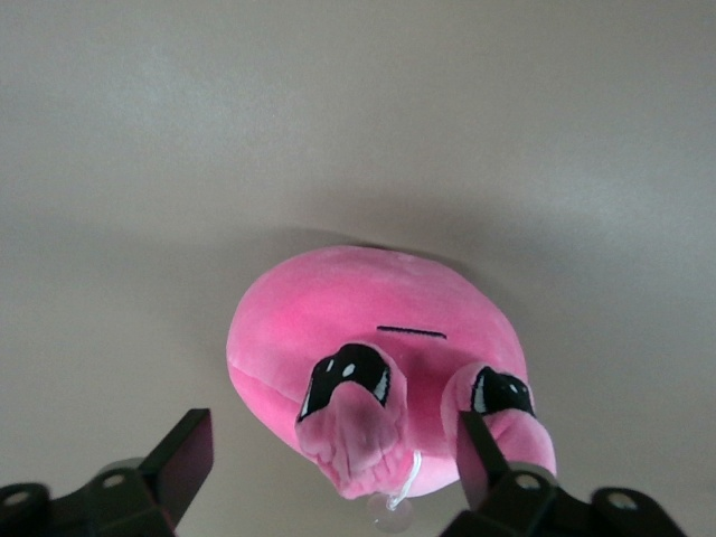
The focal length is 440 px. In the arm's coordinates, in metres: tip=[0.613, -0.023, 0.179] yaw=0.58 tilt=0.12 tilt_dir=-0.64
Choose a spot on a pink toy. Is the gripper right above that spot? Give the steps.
Pink toy: pixel (359, 347)
Where the gripper would land: (334, 425)
Gap right in the image ≈ 0.012 m
Gap up in the image ≈ 0.023 m
Image right, in the arm's axes = (cos(yaw), sin(yaw)) = (cos(0.58), sin(0.58)) = (0.836, 0.548)
Image up, in the arm's axes = (-sin(yaw), cos(yaw)) = (-0.548, 0.836)
Move = gap right × image right + gap up × image up = 0.012 × (0.836, 0.548) + 0.023 × (-0.548, 0.836) = (-0.003, 0.026) m
Goal = tip + move = (0.613, -0.023) + (-0.003, 0.026) = (0.610, 0.003) m
Length of the move = √((-0.003)² + 0.026²) = 0.026 m
Lined up (within 0.02 m)? 0.026 ≥ 0.02, so no
